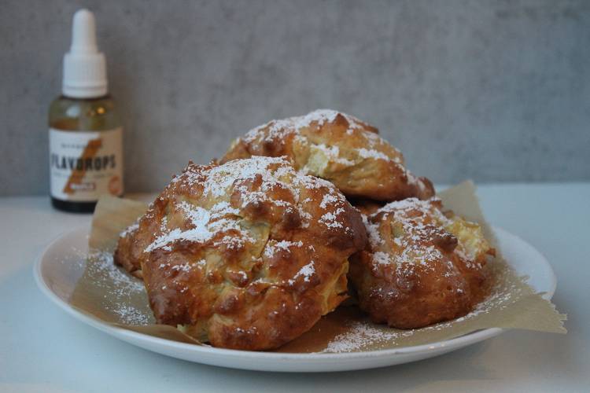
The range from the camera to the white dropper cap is 608 mm.
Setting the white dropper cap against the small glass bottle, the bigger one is the small glass bottle.
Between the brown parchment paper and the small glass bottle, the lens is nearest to the brown parchment paper.
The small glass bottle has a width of 38 mm.
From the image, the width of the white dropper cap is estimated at 22 mm.
